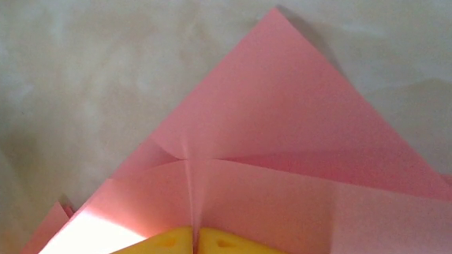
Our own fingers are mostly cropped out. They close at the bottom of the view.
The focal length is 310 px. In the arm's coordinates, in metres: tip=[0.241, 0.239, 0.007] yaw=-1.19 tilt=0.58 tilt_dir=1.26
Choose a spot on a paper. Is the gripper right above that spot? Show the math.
Paper: pixel (275, 156)
Going straight down, the gripper lands at: (201, 242)
Gap right in the picture ≈ 0.022 m
Gap up in the picture ≈ 0.028 m
Picture right, in the arm's axes = (cos(yaw), sin(yaw)) = (cos(-1.19), sin(-1.19)) = (0.372, -0.928)
Picture up, in the arm's axes = (-sin(yaw), cos(yaw)) = (0.928, 0.372)
Move = gap right · picture right + gap up · picture up = 0.022 · (0.372, -0.928) + 0.028 · (0.928, 0.372) = (0.034, -0.010) m
New position = tip + move = (0.241, 0.239) + (0.034, -0.010) = (0.275, 0.229) m
Length of the move = √(0.034² + (-0.010)²) = 0.035 m
Lined up (within 0.02 m)? 0.035 ≥ 0.02, so no
